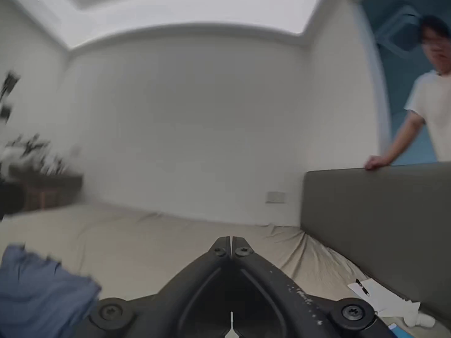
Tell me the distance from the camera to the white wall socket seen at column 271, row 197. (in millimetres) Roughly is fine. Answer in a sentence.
The white wall socket seen at column 271, row 197 appears at a camera distance of 1480 millimetres.

